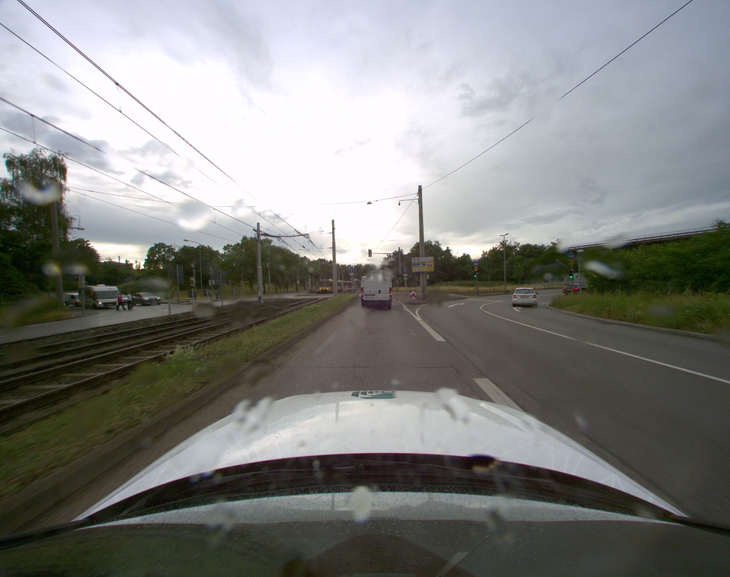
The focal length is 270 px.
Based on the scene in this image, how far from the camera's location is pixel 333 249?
3029 cm

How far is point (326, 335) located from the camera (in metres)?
8.48

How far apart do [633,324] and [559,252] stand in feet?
214

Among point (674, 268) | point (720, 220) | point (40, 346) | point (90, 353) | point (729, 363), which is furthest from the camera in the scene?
point (674, 268)

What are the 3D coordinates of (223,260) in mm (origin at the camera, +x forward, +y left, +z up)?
(72235, 38785, 6885)

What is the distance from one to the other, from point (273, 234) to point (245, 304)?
8806 millimetres

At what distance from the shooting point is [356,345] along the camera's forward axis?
7040 millimetres

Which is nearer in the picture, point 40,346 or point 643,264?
point 40,346

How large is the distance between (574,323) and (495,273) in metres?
55.0

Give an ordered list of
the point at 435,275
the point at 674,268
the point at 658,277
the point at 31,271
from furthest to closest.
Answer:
the point at 435,275, the point at 31,271, the point at 658,277, the point at 674,268

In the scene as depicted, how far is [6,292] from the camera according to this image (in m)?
26.4

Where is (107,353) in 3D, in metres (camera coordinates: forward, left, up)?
(7.24, 6.95, -1.74)

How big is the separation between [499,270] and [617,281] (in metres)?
39.2

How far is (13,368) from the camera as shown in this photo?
610cm

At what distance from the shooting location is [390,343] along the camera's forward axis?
7178 millimetres

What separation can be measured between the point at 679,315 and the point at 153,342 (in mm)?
16749

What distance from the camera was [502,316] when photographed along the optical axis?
13.2 meters

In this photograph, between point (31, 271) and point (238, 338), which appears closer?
point (238, 338)

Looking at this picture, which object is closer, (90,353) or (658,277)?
(90,353)

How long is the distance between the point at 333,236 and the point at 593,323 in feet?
80.3

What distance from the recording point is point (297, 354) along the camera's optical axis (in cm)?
627

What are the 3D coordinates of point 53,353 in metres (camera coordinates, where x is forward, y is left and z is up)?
(7.02, 8.13, -1.69)

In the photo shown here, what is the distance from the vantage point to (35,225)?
2994 centimetres
